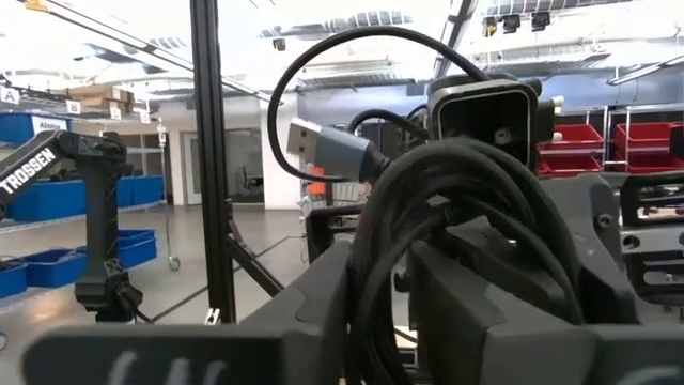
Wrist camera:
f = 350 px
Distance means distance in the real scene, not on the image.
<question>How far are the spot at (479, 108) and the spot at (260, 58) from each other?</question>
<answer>5.19 m</answer>
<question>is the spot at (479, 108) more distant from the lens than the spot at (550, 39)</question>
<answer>No</answer>
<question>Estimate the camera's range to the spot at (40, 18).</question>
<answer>3.88 m</answer>
